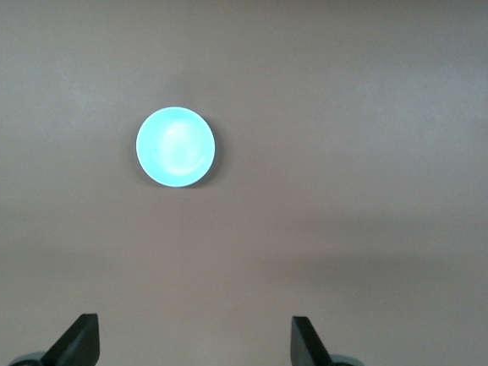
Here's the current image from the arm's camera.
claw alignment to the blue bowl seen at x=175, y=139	left: 5.7 cm, up: 12.2 cm
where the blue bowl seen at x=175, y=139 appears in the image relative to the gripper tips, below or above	above
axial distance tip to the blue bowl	38.3 cm
